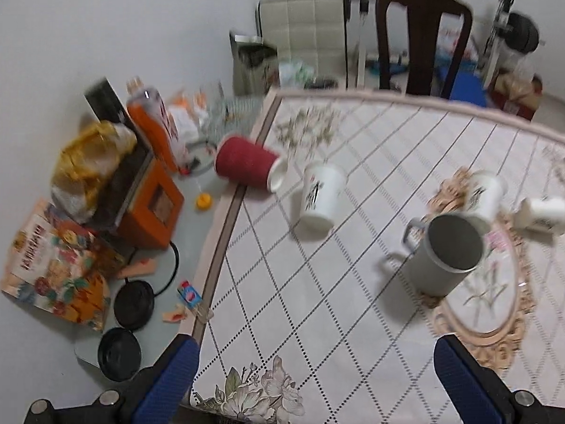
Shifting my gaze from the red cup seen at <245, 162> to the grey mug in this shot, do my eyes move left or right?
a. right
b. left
a. right
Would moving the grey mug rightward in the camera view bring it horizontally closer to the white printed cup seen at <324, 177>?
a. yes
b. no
b. no
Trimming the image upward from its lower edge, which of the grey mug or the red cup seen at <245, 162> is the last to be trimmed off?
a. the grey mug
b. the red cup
b. the red cup
